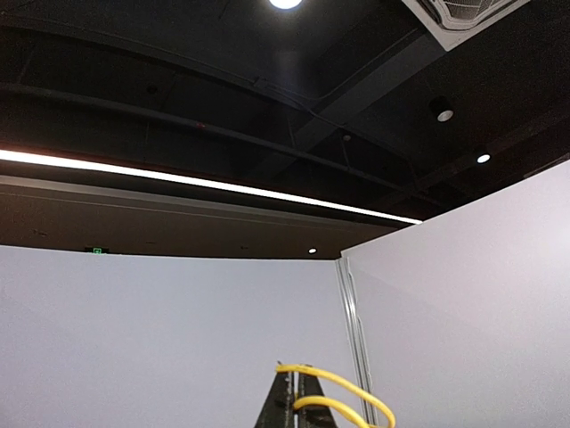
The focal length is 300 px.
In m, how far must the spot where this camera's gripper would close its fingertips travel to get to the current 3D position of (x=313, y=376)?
0.013

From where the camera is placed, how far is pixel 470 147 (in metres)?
3.258

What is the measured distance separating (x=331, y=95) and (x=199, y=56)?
107.1cm

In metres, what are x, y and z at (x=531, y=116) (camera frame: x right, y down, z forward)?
(2.797, -1.247, 2.596)

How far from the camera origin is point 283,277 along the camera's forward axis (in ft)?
2.953

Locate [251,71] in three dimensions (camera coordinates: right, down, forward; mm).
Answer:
(-324, -1192, 2151)

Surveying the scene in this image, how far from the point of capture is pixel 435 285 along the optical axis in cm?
79.9

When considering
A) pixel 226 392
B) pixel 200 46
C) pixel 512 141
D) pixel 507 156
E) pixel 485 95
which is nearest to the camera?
pixel 226 392

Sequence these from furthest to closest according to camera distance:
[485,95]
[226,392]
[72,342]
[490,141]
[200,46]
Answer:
[490,141] → [485,95] → [200,46] → [226,392] → [72,342]

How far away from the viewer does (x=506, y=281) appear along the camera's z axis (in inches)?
25.12

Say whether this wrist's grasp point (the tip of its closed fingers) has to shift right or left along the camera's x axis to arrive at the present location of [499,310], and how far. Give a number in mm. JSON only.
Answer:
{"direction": "right", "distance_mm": 544}

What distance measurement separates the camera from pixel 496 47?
1.822m

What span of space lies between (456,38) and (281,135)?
5.595ft

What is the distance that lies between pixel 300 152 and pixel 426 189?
6.792 feet

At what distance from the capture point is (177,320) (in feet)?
2.126

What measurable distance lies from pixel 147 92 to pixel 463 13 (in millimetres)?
2526

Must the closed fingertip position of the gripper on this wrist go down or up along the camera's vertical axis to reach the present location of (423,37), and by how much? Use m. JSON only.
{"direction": "up", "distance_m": 1.273}

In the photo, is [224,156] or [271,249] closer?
[224,156]

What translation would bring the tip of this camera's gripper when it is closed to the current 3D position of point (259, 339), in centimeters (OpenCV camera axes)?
(-9.1, 26.2, 67.6)

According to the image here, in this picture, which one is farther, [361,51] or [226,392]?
[361,51]

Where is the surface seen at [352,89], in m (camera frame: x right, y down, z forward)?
(0.447, -0.999, 2.072)

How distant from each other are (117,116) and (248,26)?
1.621 meters

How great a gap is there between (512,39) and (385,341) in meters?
2.573

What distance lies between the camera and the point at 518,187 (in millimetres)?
630

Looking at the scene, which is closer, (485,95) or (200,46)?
(200,46)

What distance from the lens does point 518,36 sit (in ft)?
5.442

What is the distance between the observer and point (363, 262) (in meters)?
1.010
